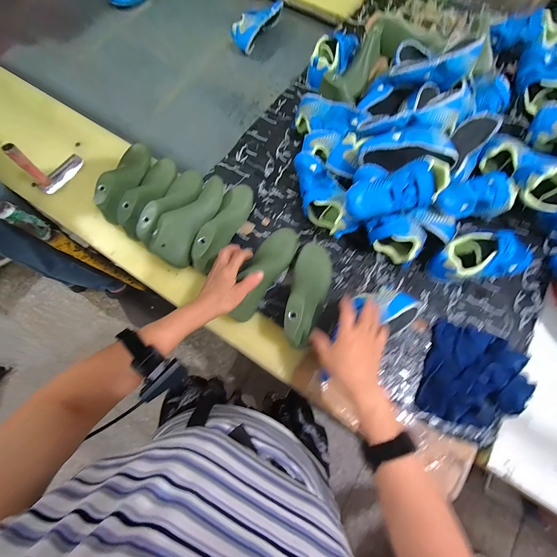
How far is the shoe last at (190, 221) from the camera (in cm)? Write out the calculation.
Opposite edges: (213, 176), (166, 262)
True size ≈ 20.6 cm
Size in pixels = √((213 - 166)² + (262 - 176)²) = 98 px
Focal length ≈ 270 px
Distance = focal length × true size / size in pixels = 270 × 20.6 / 98 = 56.8 cm
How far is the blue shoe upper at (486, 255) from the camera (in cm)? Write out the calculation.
Opposite edges: (427, 265), (533, 259)
True size ≈ 21.6 cm
Size in pixels = √((533 - 427)² + (265 - 259)²) = 106 px
Distance = focal length × true size / size in pixels = 270 × 21.6 / 106 = 55.0 cm
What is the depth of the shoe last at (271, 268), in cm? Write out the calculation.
Opposite edges: (293, 230), (229, 317)
True size ≈ 21.9 cm
Size in pixels = √((293 - 229)² + (317 - 230)²) = 108 px
Distance = focal length × true size / size in pixels = 270 × 21.9 / 108 = 54.8 cm
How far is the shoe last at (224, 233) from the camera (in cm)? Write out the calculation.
Opposite edges: (250, 187), (193, 267)
True size ≈ 21.0 cm
Size in pixels = √((250 - 193)² + (267 - 187)²) = 98 px
Distance = focal length × true size / size in pixels = 270 × 21.0 / 98 = 57.9 cm
